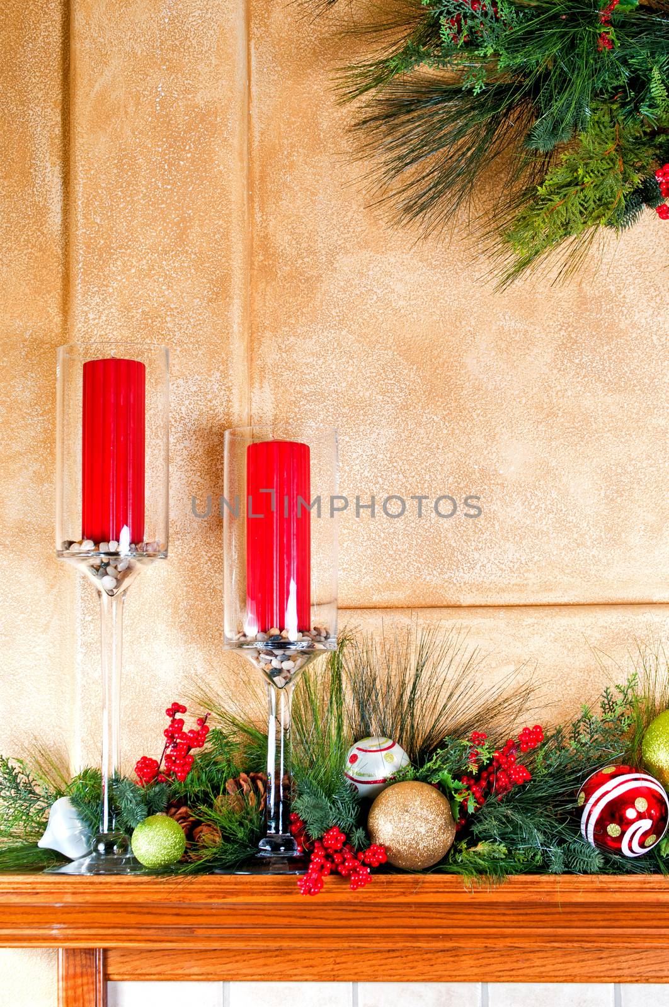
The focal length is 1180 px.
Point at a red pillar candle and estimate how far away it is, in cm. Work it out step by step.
Pixel: (277, 537)
Edge pixels: (277, 440), (279, 629)
Span in the image = sqrt((279 - 277)^2 + (629 - 440)^2) = 189 px
True span: about 21.6 cm
Depth = focal length * true span / span in the image = 1180 * 21.6 / 189 = 134.9 cm
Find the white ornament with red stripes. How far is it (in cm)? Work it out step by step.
Pixel: (374, 765)
Edge pixels: (351, 783), (399, 745)
Span in the image = sqrt((399 - 351)^2 + (783 - 745)^2) = 61 px
True span: about 6.9 cm
Depth = focal length * true span / span in the image = 1180 * 6.9 / 61 = 133.5 cm
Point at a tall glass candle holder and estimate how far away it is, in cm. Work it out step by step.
Pixel: (112, 518)
Edge pixels: (108, 872), (112, 345)
Span in the image = sqrt((112 - 108)^2 + (872 - 345)^2) = 527 px
True span: about 61.5 cm
Depth = focal length * true span / span in the image = 1180 * 61.5 / 527 = 137.7 cm
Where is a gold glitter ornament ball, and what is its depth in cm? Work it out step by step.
Pixel: (412, 825)
Edge pixels: (387, 788), (436, 862)
Span in the image = sqrt((436 - 387)^2 + (862 - 788)^2) = 89 px
True span: about 9.6 cm
Depth = focal length * true span / span in the image = 1180 * 9.6 / 89 = 127.3 cm
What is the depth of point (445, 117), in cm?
150.4
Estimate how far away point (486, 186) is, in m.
1.546
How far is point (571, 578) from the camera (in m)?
1.507
